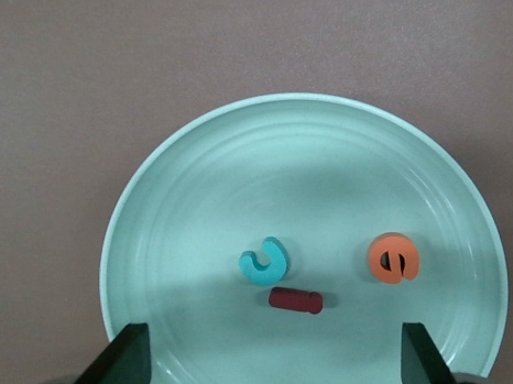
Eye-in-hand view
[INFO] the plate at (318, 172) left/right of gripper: Right.
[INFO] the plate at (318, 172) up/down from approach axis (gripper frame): 5.7 centimetres up.
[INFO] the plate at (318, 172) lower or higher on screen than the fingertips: Higher.
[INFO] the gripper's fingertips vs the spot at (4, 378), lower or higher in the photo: Higher.
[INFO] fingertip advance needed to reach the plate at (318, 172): 6.0 centimetres.
